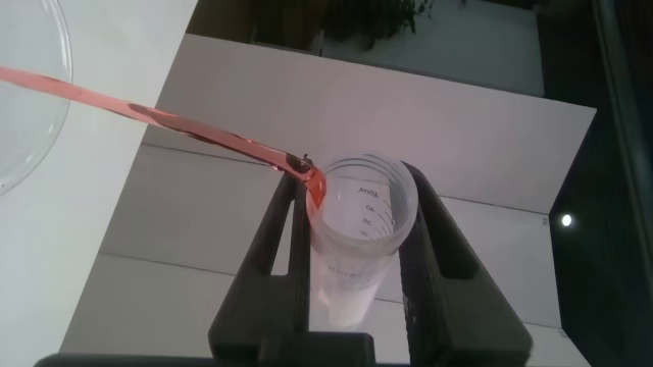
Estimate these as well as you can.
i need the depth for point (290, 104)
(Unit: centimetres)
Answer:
113.1 centimeters
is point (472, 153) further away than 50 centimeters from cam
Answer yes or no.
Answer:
yes
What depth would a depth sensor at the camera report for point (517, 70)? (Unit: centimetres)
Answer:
360.5 centimeters
